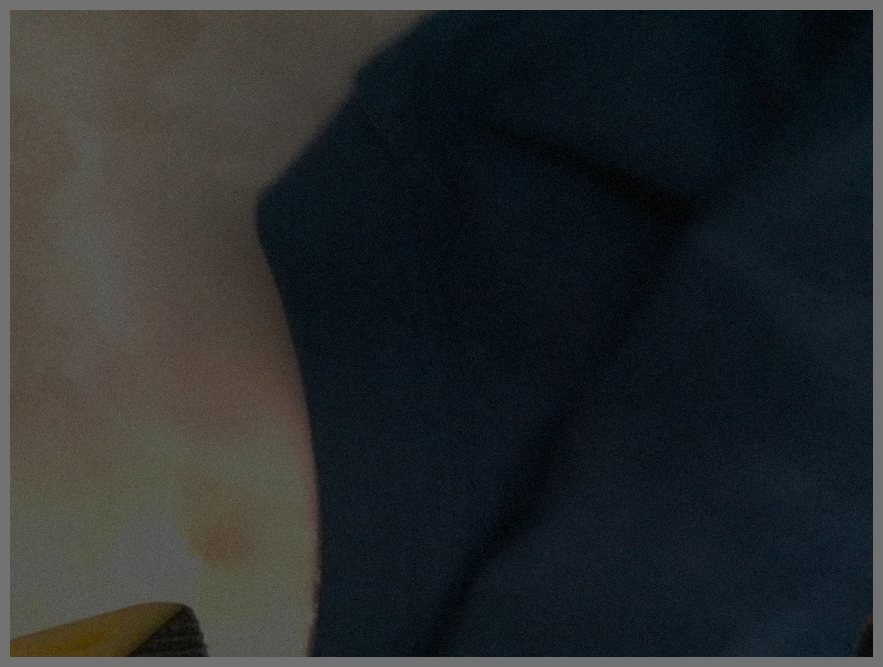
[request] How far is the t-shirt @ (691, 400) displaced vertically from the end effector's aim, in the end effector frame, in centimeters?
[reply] 1.1 up
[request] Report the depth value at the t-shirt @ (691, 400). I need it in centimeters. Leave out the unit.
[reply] 12.7
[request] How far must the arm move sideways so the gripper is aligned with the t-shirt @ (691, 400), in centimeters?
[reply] 2.7 right
